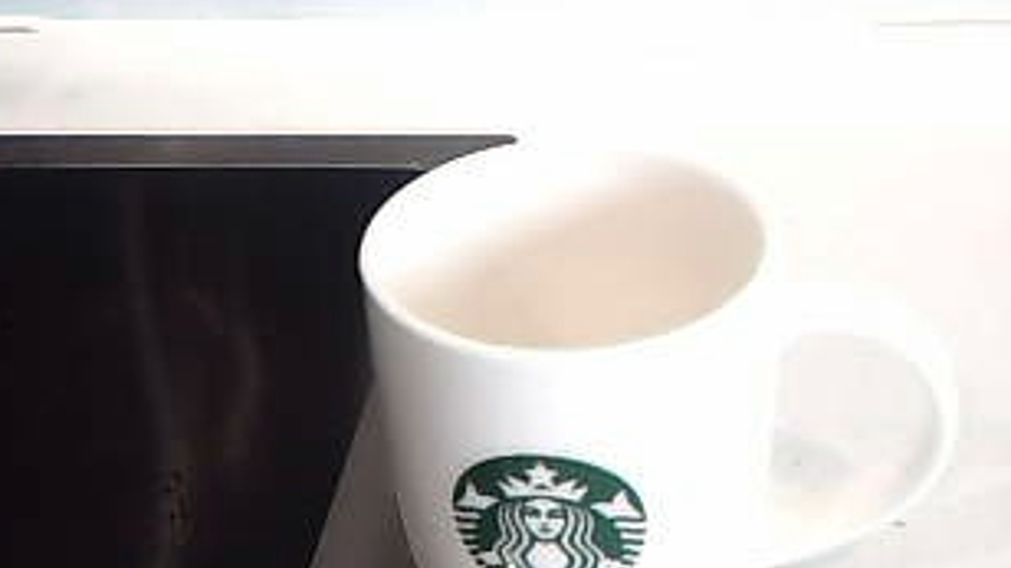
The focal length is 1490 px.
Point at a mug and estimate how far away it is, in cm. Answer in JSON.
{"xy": [585, 313], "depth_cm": 35.0}
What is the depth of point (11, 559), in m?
0.592
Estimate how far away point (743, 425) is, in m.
0.298
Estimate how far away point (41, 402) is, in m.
0.557
